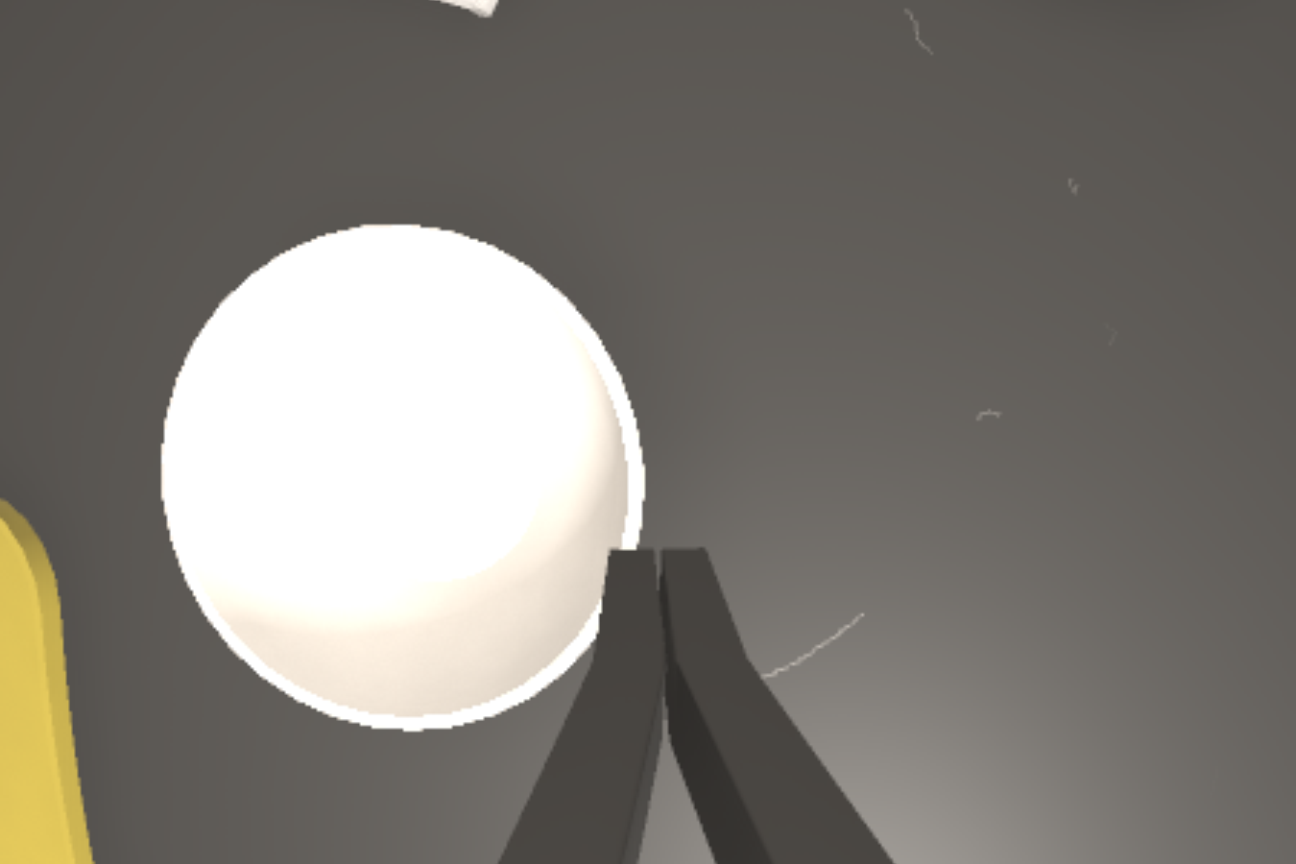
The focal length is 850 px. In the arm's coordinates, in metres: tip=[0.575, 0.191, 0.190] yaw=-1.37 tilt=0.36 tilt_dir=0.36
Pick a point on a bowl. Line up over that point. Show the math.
Bowl: pixel (401, 476)
Spot straight below the gripper: (651, 489)
Offset right in the image ~ -0.063 m
Offset up in the image ~ 0.003 m
Image right, in the arm's axes = (cos(yaw), sin(yaw)) = (cos(-1.37), sin(-1.37)) = (0.199, -0.980)
Image up, in the arm's axes = (-sin(yaw), cos(yaw)) = (0.980, 0.199)
Move = offset right * image right + offset up * image up = -0.063 * (0.199, -0.980) + 0.003 * (0.980, 0.199) = (-0.010, 0.062) m
New position = tip + move = (0.575, 0.191) + (-0.010, 0.062) = (0.565, 0.253) m
Length of the move = sqrt((-0.010)**2 + 0.062**2) = 0.063 m
Already lined up (within 0.02 m)? 0.063 >= 0.02, so no
